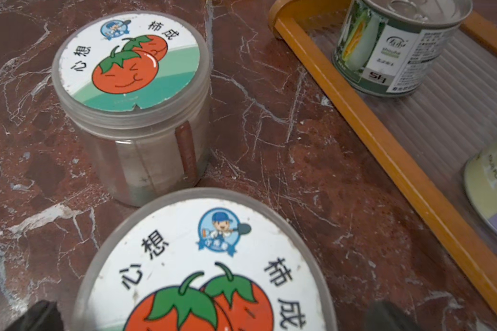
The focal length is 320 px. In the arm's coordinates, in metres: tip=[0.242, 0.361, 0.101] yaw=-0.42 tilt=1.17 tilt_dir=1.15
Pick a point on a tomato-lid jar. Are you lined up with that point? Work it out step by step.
Tomato-lid jar: pixel (131, 65)
Where the gripper would land if lowered straight down: (213, 319)
Error right in the image ≈ -0.044 m
Error up in the image ≈ 0.111 m
Image right, in the arm's axes = (cos(yaw), sin(yaw)) = (cos(-0.42), sin(-0.42)) = (0.913, -0.408)
Image up, in the arm's axes = (-sin(yaw), cos(yaw)) = (0.408, 0.913)
Move = error right × image right + error up × image up = -0.044 × (0.913, -0.408) + 0.111 × (0.408, 0.913) = (0.005, 0.119) m
Target = tip + move = (0.242, 0.361) + (0.005, 0.119) = (0.247, 0.480) m
Length of the move = √(0.005² + 0.119²) = 0.119 m
Lined up (within 0.02 m)? 0.119 ≥ 0.02, so no
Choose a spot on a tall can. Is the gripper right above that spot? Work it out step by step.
Tall can: pixel (410, 6)
Where the gripper would land if lowered straight down: (213, 319)
Error right in the image ≈ 0.134 m
Error up in the image ≈ 0.181 m
Image right, in the arm's axes = (cos(yaw), sin(yaw)) = (cos(-0.42), sin(-0.42)) = (0.913, -0.408)
Image up, in the arm's axes = (-sin(yaw), cos(yaw)) = (0.408, 0.913)
Move = error right × image right + error up × image up = 0.134 × (0.913, -0.408) + 0.181 × (0.408, 0.913) = (0.196, 0.111) m
Target = tip + move = (0.242, 0.361) + (0.196, 0.111) = (0.438, 0.472) m
Length of the move = √(0.196² + 0.111²) = 0.225 m
Lined up (within 0.02 m)? 0.225 ≥ 0.02, so no
